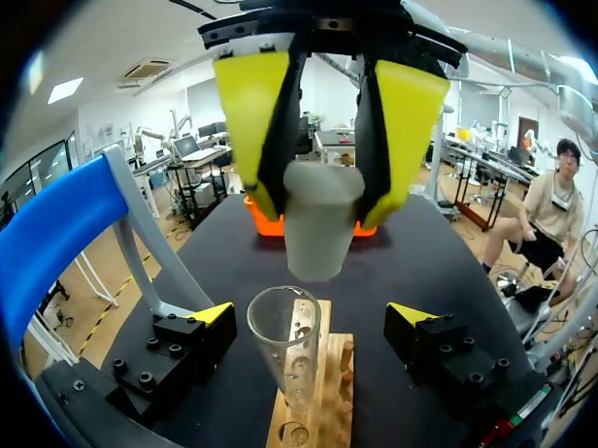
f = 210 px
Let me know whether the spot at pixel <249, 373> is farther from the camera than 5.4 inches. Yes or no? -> Yes
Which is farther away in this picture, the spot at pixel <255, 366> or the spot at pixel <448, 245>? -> The spot at pixel <448, 245>
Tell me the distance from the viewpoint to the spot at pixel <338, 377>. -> 7.0 inches
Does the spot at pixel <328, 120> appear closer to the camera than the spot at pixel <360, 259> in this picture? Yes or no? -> No
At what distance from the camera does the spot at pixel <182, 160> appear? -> 69.7 inches
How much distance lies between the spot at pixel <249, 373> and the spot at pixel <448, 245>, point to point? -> 18.1 inches
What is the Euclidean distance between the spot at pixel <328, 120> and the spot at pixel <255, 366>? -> 201.5 inches
